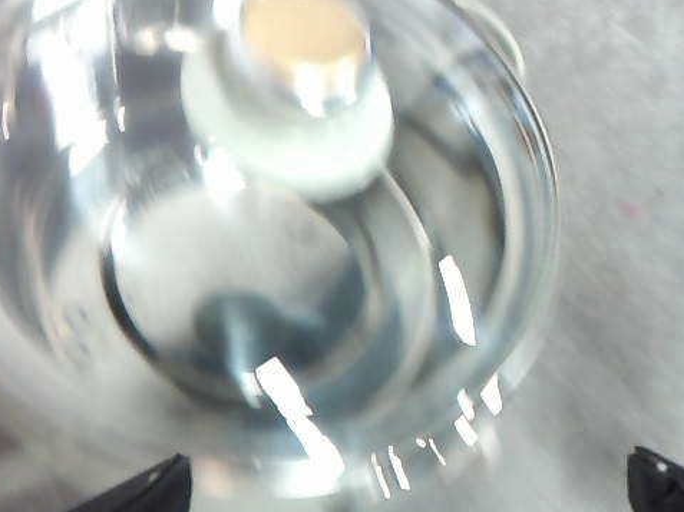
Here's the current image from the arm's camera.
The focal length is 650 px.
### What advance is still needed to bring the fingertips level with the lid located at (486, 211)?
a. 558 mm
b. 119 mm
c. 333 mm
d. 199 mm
d

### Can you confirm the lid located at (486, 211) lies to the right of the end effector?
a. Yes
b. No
a

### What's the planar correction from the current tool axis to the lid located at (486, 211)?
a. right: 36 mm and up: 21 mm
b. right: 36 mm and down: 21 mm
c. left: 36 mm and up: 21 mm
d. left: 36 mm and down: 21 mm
a

